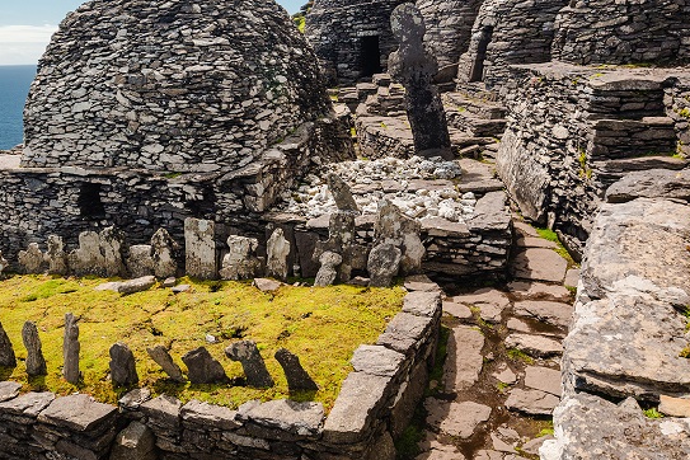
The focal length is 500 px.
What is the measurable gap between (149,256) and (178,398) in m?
3.47

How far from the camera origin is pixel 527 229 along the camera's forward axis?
8.97 meters

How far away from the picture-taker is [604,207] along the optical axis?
601 cm

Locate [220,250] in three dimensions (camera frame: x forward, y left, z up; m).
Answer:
(7.99, 2.06, -0.30)

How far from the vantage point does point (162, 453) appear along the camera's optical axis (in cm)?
487

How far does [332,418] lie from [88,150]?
7231 mm

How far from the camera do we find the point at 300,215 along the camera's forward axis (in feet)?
27.0

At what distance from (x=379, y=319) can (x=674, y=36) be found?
860 cm

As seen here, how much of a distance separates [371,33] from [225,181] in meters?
13.8

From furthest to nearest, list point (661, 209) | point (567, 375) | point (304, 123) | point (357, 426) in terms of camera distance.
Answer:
1. point (304, 123)
2. point (661, 209)
3. point (357, 426)
4. point (567, 375)

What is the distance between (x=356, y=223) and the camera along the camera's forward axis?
7539 mm

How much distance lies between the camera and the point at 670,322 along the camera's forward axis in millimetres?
3587

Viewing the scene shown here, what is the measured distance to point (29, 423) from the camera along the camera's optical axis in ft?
15.9

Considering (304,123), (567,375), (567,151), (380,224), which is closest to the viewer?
(567,375)

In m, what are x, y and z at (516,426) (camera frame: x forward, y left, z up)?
(5.13, -1.58, -1.82)

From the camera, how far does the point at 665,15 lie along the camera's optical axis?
986 cm

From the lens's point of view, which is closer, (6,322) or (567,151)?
(6,322)

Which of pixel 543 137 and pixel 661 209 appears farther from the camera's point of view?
pixel 543 137

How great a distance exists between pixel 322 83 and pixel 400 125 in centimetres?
276

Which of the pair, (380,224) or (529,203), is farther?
(529,203)

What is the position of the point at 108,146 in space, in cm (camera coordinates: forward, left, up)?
(877, 442, 157)

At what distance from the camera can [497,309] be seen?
682cm

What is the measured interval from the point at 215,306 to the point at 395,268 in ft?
7.83
